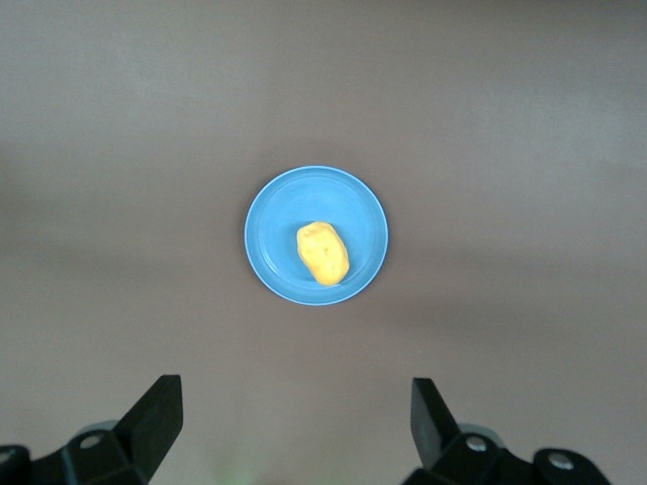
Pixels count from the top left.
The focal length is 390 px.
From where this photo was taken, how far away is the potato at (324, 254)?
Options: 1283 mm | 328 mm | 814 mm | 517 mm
517 mm
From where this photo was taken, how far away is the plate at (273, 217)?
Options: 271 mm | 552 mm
552 mm
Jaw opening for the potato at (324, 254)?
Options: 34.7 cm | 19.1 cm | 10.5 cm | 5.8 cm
5.8 cm
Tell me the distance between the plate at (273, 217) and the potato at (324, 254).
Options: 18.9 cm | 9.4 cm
9.4 cm
